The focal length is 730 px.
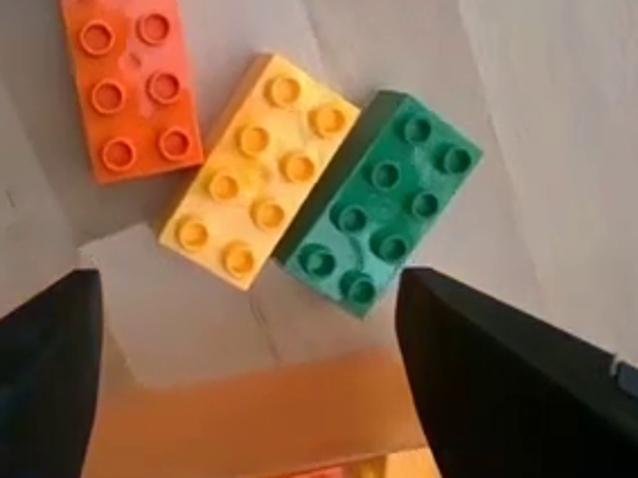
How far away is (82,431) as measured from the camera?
0.09 meters

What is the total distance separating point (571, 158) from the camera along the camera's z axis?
0.27 meters

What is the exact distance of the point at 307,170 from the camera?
215 millimetres

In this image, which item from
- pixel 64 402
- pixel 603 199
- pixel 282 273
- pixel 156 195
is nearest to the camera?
pixel 64 402

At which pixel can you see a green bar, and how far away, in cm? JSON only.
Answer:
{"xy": [375, 201], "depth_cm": 22.5}

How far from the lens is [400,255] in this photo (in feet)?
0.76

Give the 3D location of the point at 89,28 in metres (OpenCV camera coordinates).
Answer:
(-0.061, -0.056, 0.183)

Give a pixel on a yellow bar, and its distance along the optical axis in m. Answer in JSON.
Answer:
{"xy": [258, 172], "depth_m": 0.211}

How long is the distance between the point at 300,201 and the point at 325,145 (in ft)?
0.06

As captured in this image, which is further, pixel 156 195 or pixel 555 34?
pixel 555 34

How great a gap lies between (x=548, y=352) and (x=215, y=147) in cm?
13.9

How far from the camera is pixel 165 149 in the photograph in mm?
198

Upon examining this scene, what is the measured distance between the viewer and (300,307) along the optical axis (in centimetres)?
24.8

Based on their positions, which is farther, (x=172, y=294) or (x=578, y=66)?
(x=578, y=66)

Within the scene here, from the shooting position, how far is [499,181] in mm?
261

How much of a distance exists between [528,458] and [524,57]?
195 mm

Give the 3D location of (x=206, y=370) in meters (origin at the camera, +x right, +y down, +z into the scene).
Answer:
(-0.038, 0.044, 0.243)

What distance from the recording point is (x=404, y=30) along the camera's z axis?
9.33 inches

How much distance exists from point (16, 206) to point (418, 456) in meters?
0.14

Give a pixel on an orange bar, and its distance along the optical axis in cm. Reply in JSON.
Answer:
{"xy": [127, 55], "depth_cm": 19.1}
